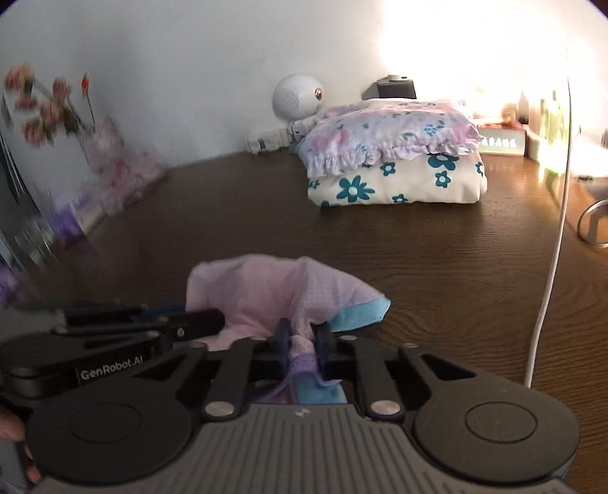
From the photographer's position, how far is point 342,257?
0.741ft

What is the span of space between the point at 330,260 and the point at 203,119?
52.5 centimetres

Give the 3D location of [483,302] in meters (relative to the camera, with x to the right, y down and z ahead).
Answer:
(0.114, 0.028, 0.156)

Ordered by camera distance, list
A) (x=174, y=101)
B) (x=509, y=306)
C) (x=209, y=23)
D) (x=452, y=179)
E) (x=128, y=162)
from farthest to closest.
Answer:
(x=128, y=162) → (x=174, y=101) → (x=209, y=23) → (x=452, y=179) → (x=509, y=306)

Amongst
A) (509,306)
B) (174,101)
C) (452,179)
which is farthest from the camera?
(174,101)

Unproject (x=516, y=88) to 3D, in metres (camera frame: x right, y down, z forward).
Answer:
(0.323, -0.260, 0.285)

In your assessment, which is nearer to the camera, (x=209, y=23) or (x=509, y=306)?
(x=509, y=306)

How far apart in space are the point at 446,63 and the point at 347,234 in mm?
333

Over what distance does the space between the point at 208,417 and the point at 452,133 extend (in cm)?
23.0

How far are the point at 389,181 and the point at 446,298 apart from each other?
0.12 meters

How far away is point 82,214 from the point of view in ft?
1.70

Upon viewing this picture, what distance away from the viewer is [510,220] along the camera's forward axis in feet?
0.66

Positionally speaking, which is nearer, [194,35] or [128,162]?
[194,35]

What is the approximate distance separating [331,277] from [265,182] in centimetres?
28.3

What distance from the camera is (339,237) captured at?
24.7cm

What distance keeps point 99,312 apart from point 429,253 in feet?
0.80

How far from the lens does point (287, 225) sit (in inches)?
11.22

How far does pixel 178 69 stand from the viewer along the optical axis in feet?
1.60

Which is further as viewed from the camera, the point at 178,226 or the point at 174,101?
the point at 174,101

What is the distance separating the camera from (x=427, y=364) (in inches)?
3.04

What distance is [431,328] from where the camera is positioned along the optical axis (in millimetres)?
155

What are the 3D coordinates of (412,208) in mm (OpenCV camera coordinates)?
(100, -47, 251)

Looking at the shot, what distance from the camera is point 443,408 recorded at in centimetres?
5.3
